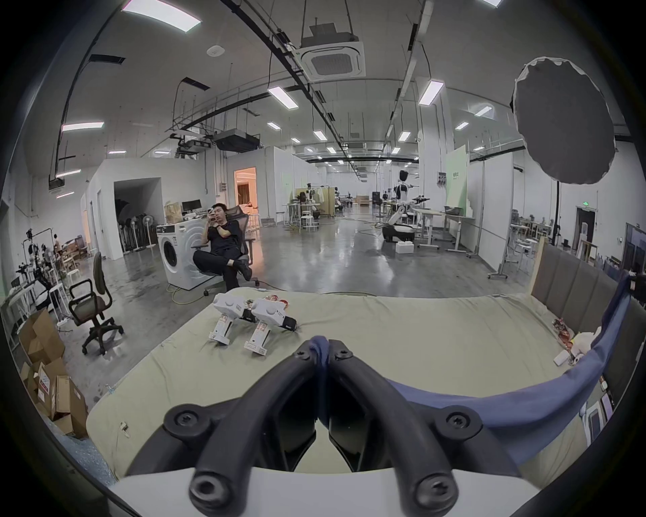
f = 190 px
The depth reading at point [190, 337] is 2.1 feet.
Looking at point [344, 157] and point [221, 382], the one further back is point [344, 157].
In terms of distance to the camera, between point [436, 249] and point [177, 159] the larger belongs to point [177, 159].
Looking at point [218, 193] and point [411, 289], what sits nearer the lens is point [411, 289].
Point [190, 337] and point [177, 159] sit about 23.9 feet from each other.
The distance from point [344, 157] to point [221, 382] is 23.9 feet.
